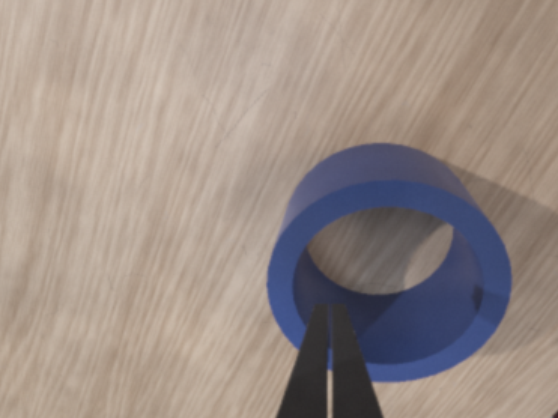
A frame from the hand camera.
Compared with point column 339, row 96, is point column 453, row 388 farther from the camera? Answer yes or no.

yes

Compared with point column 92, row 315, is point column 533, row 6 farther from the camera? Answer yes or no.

no

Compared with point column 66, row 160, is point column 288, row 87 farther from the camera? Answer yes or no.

no

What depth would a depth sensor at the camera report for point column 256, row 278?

roughly 22.3 cm

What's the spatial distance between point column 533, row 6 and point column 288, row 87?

roughly 10.7 cm

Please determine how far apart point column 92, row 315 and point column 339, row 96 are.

roughly 19.5 cm

